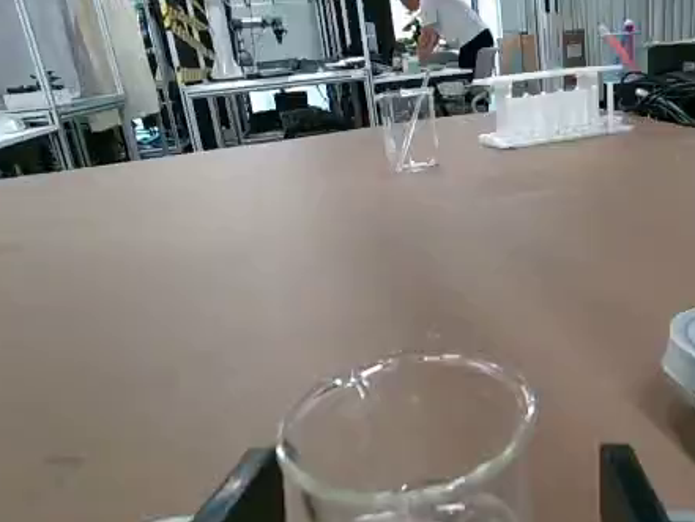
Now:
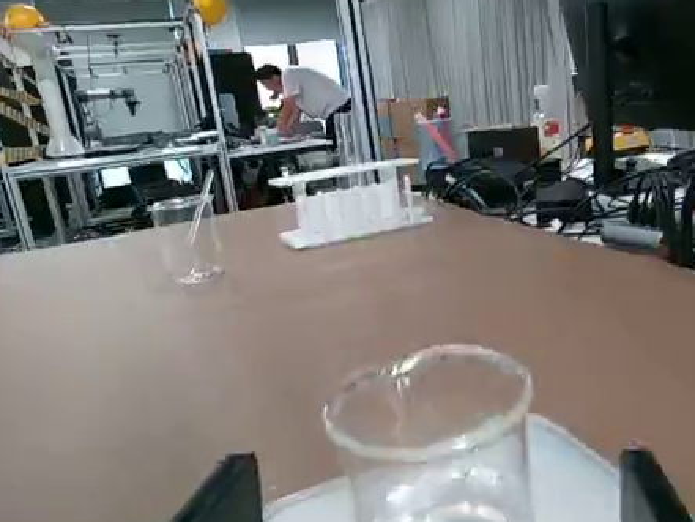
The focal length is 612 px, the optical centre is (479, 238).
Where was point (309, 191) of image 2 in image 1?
[513, 92]
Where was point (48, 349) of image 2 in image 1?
[309, 216]
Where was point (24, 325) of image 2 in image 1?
[275, 199]
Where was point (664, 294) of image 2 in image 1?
out of view
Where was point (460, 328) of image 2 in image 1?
out of view
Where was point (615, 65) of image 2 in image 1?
out of view
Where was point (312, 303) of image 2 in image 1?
[549, 191]
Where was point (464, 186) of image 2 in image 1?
[659, 99]
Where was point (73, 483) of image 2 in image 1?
[408, 311]
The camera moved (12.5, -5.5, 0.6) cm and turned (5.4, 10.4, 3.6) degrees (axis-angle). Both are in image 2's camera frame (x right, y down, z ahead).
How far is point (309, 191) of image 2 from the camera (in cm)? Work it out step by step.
In image 1: (513, 92)
Lens distortion: small
Corrected for the turn = (513, 92) rotated by (-5.4, -10.4, -3.6) degrees = (394, 153)
Parallax in x = 394 − 309 = 85 px
Pixels from centre = 394 − 479 = -85 px
Depth = (focal length × move right − pixels from centre × move ahead) / parallax = (612 × 12.5 − (-85) × 0.6) / 85 = (7650 − (-51)) / 85 = 7701 / 85 = 90.6 cm
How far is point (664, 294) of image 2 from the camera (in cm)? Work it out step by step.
In image 1: out of view, so can't triangulate
Estimated depth ≈ 53.8 cm
